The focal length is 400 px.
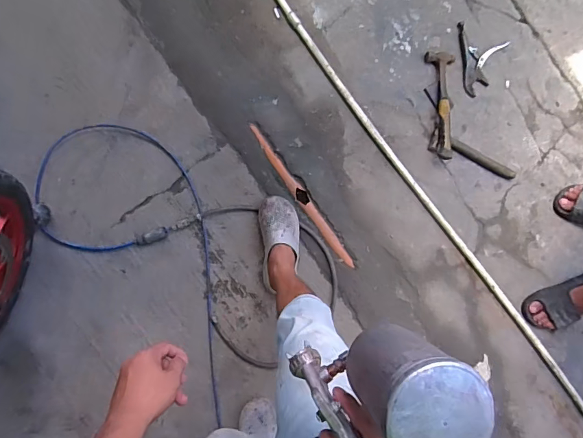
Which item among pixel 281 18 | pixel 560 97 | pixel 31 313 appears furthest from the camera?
pixel 560 97

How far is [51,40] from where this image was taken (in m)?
1.230

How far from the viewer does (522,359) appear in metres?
1.325

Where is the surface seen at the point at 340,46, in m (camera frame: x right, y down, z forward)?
(0.159, -0.559, 1.310)

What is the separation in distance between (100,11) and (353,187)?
37.41 inches

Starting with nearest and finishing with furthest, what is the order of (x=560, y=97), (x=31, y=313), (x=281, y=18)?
(x=31, y=313) → (x=281, y=18) → (x=560, y=97)

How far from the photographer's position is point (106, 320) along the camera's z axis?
45.99 inches

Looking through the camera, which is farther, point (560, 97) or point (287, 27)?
point (560, 97)

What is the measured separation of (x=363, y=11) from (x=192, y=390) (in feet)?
4.280

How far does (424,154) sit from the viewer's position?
1314 millimetres

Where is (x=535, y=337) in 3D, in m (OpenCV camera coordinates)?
(0.805, 0.391, 1.334)

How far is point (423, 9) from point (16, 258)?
1.452m

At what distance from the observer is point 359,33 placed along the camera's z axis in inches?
52.29

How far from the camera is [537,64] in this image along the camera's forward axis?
142.5 cm

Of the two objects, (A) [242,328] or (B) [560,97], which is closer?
(A) [242,328]

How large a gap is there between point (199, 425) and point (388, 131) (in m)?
1.069

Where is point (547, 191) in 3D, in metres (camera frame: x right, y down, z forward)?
(0.880, -0.095, 1.388)

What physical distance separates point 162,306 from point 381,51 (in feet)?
3.489

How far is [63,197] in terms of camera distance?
3.872 feet

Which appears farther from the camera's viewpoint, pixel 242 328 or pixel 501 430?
pixel 501 430

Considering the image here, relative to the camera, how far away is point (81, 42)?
4.066 feet

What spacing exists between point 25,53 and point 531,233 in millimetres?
1698

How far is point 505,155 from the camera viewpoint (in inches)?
54.36
